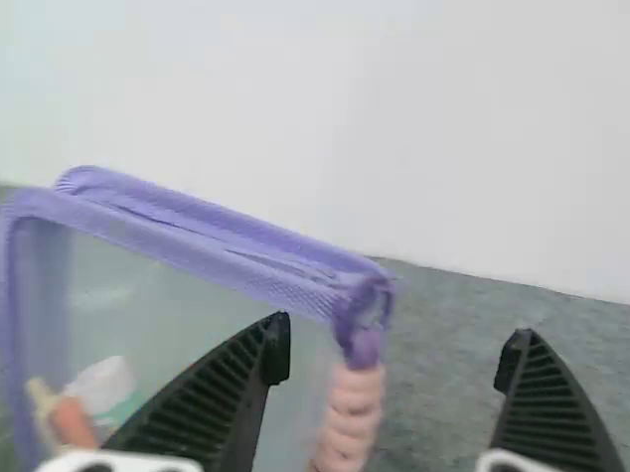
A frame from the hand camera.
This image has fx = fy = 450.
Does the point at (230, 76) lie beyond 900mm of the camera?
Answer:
no
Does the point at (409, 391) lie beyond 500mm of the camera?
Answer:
no
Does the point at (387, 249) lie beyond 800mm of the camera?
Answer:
no
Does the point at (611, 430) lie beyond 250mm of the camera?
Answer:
yes
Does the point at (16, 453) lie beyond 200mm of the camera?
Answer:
yes
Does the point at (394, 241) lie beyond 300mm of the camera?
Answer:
yes
